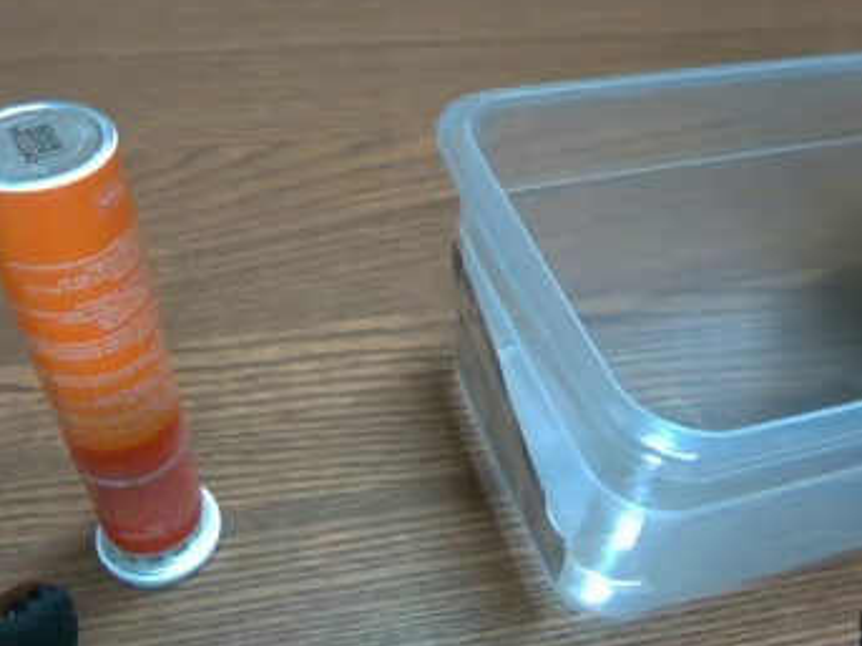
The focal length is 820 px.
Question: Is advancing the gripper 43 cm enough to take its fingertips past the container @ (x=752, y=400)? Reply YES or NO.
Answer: YES

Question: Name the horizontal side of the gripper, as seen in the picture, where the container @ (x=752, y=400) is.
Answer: right

